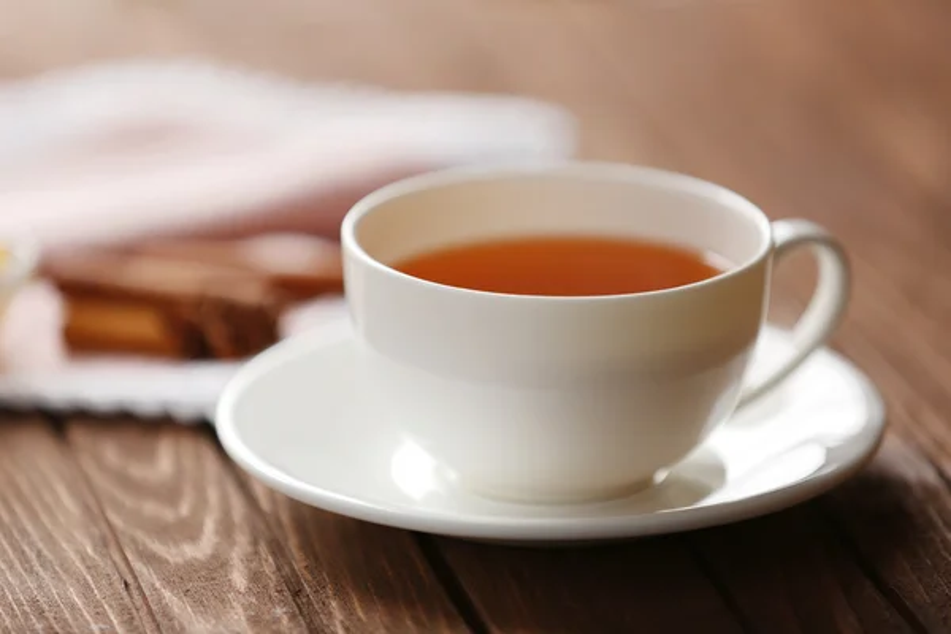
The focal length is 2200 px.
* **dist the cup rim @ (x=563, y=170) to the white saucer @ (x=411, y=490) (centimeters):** 9.1
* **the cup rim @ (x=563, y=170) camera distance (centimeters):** 53.4
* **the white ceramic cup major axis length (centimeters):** 10.4
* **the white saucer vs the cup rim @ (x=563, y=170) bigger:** white saucer
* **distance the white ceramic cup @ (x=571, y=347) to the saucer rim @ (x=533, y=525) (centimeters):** 3.8
